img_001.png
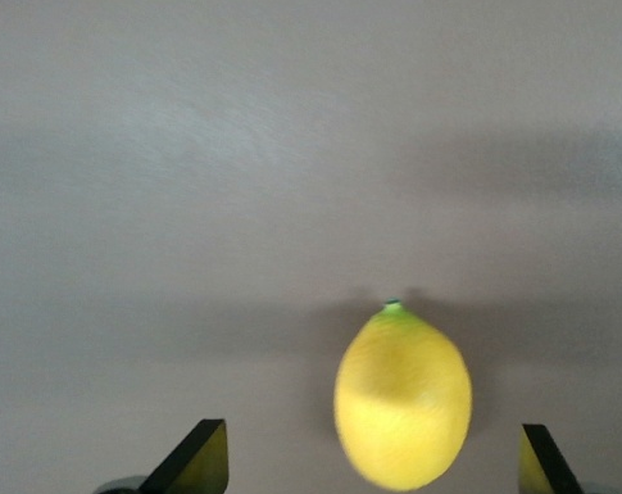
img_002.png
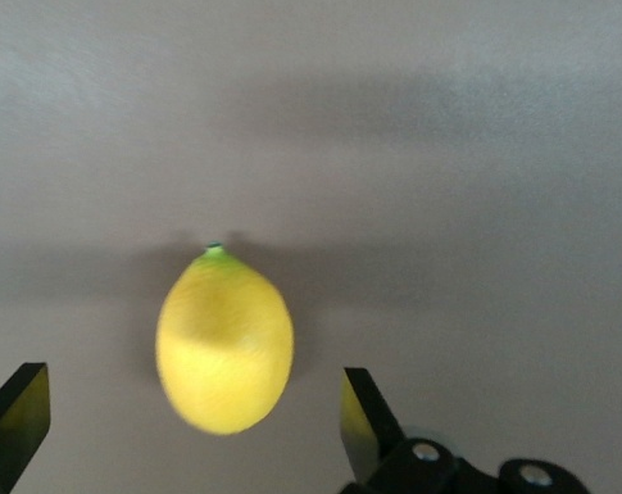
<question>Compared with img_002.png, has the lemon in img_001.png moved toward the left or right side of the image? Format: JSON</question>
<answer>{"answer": "right"}</answer>
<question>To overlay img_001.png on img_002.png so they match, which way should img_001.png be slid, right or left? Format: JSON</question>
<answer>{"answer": "left"}</answer>
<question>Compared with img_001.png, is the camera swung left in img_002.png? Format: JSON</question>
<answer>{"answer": "no"}</answer>
